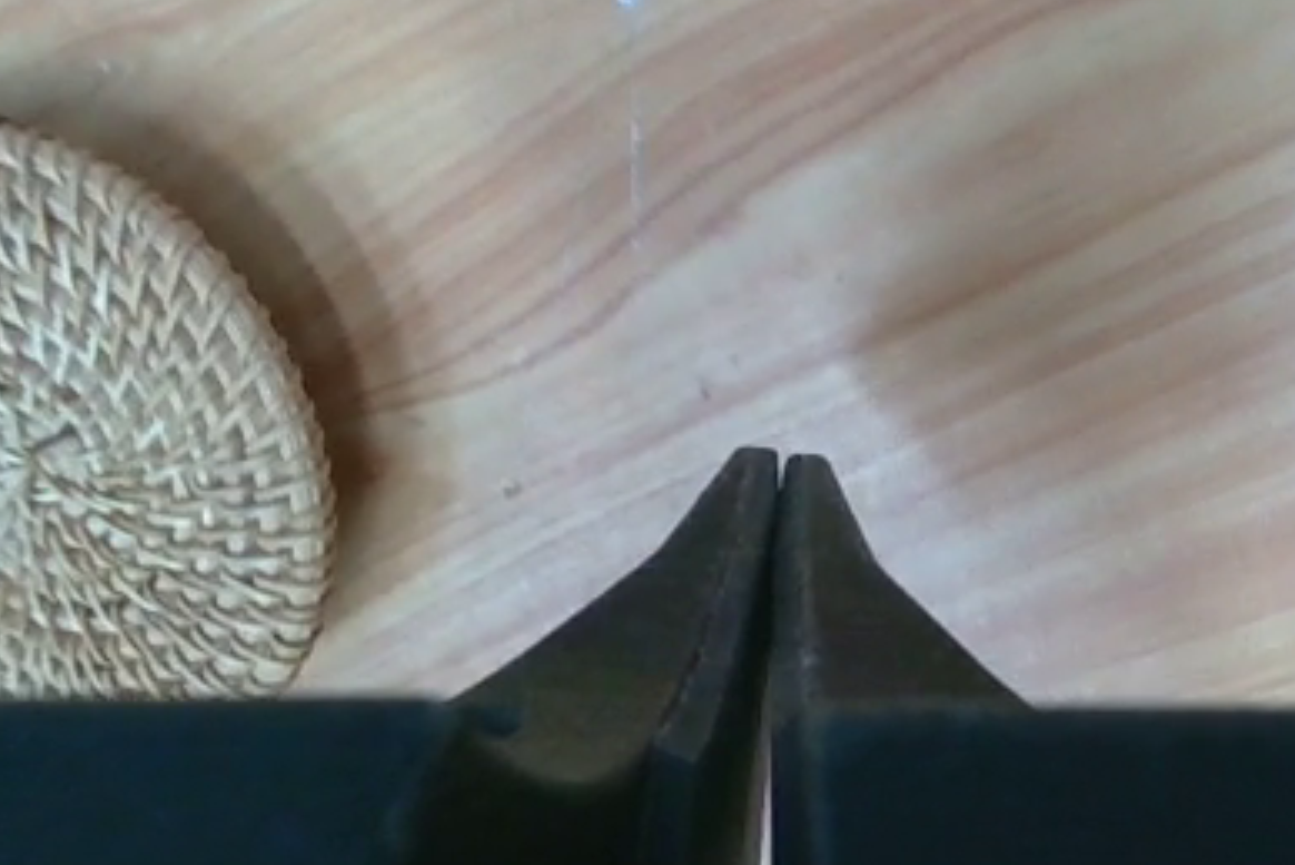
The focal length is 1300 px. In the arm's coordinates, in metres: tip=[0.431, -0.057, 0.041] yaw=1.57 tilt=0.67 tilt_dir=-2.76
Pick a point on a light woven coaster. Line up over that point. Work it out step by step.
Light woven coaster: pixel (55, 445)
Where the gripper would land: (837, 425)
Offset right in the picture ≈ -0.123 m
Offset up in the picture ≈ -0.013 m
Picture right, in the arm's axes = (cos(yaw), sin(yaw)) = (cos(1.57), sin(1.57)) = (0.001, 1.000)
Picture up, in the arm's axes = (-sin(yaw), cos(yaw)) = (-1.000, 0.001)
Move = offset right × picture right + offset up × picture up = -0.123 × (0.001, 1.000) + (-0.013) × (-1.000, 0.001) = (0.013, -0.123) m
New position = tip + move = (0.431, -0.057) + (0.013, -0.123) = (0.444, -0.180) m
Distance to move = √(0.013² + (-0.123)²) = 0.124 m
Already lined up (within 0.02 m)? 0.124 ≥ 0.02, so no
